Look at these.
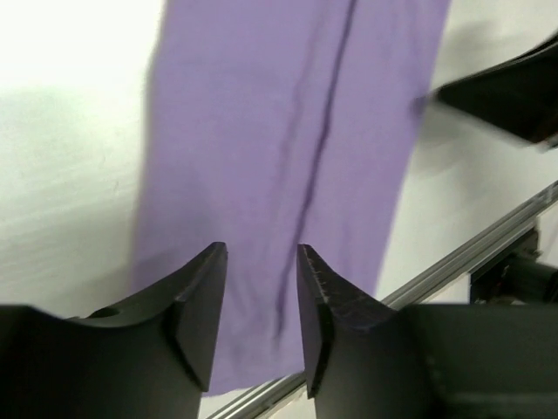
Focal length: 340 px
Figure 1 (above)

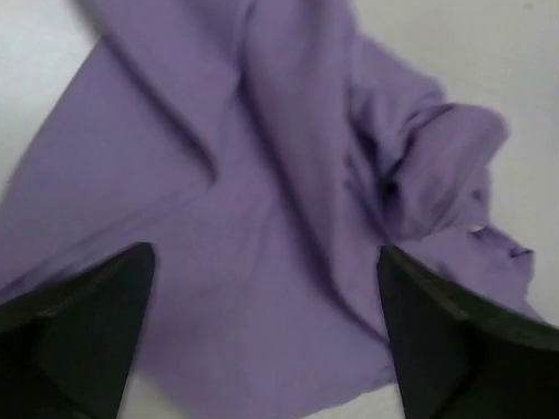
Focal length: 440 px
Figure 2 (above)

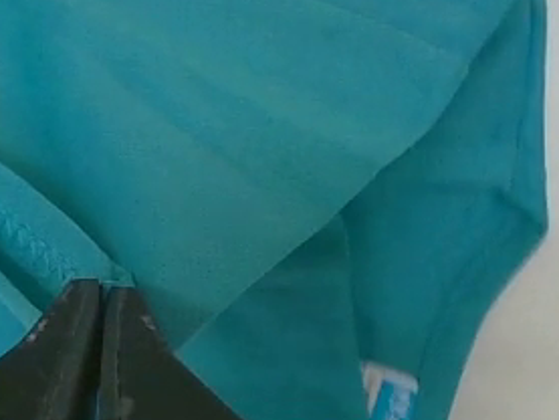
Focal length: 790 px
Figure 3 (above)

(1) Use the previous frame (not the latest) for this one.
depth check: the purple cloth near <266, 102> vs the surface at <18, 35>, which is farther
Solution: purple cloth near <266, 102>
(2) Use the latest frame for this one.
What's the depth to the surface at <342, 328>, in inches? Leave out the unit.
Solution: 10.9
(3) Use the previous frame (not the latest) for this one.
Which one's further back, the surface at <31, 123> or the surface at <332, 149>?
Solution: surface at <332, 149>
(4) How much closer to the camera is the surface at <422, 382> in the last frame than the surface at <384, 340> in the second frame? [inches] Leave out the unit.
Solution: 2.8
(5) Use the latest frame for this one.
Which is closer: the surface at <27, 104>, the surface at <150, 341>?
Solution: surface at <150, 341>
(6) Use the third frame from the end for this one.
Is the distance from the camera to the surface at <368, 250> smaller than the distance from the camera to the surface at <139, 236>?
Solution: No.
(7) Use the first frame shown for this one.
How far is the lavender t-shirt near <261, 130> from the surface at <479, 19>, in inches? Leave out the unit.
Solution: 10.9
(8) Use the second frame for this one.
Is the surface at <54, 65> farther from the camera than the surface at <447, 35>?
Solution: No.
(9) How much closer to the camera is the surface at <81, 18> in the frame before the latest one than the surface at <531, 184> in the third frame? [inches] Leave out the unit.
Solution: 1.9
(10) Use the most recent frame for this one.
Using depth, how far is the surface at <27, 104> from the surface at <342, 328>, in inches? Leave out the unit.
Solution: 5.1
